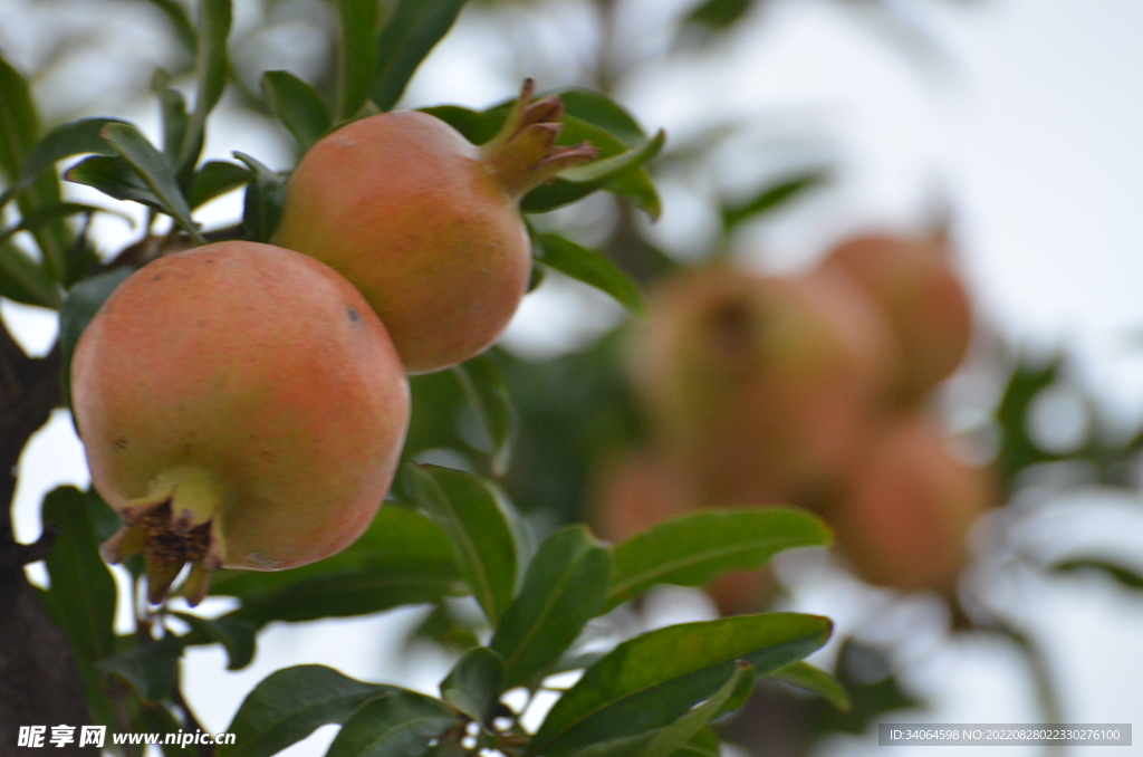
(1) Is the pomegranate crown located at (531, 144) in excess of 240mm from the lens?
A: No
B: Yes
Solution: B: Yes
(2) Is it the spot at (708, 524) or the spot at (248, 548) that's farther from the camera?
A: the spot at (708, 524)
B: the spot at (248, 548)
Solution: A: the spot at (708, 524)
(3) Measure how far the pomegranate crown located at (531, 144) and the ripe pomegranate located at (237, 413) are from each other.
A: 104mm
B: 42mm
C: 66mm
Solution: A: 104mm
(4) The spot at (176, 410) — depth?
A: 359mm
B: 608mm
Solution: A: 359mm
